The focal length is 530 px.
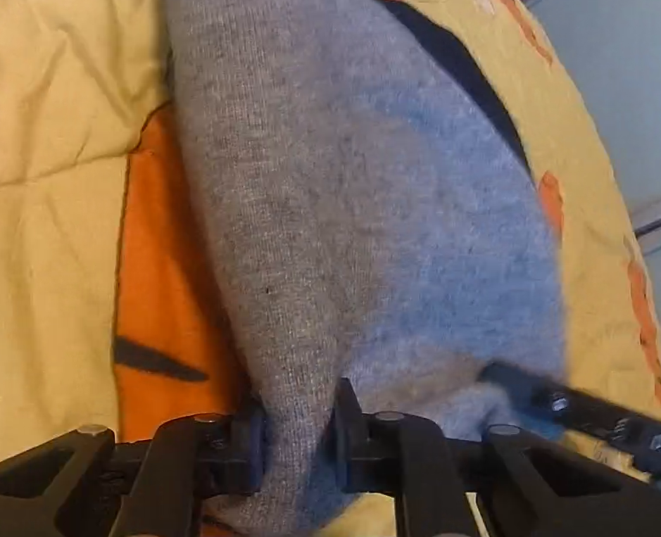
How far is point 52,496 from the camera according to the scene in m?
0.066

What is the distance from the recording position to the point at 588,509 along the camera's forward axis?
6.5 centimetres

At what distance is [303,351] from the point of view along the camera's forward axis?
0.132 meters

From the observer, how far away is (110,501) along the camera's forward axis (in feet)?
0.262

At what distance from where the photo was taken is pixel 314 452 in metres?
0.122

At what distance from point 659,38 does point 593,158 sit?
691 millimetres

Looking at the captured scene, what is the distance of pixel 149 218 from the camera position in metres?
0.158

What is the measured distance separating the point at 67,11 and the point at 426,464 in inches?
7.43

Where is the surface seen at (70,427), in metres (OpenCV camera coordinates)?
(-0.067, 0.041, 0.121)

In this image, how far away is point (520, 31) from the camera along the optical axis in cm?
66.3

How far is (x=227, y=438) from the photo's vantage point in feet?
0.335

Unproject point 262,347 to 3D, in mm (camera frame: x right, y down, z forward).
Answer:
(-17, 20, 132)

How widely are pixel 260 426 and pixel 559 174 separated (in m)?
0.485

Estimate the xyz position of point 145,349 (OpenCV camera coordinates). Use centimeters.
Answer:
(-5.2, 2.3, 14.2)

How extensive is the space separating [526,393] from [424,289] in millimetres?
67

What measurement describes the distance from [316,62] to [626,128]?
115.4 cm

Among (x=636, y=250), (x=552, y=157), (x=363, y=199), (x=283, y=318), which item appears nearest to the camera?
(x=283, y=318)

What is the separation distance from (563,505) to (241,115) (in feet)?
0.432

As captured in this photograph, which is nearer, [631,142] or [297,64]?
[297,64]

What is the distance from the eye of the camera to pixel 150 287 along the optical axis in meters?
0.150

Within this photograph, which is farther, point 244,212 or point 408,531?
point 244,212

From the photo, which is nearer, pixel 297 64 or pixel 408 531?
pixel 408 531

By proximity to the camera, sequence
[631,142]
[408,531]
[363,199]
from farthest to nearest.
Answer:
[631,142]
[363,199]
[408,531]
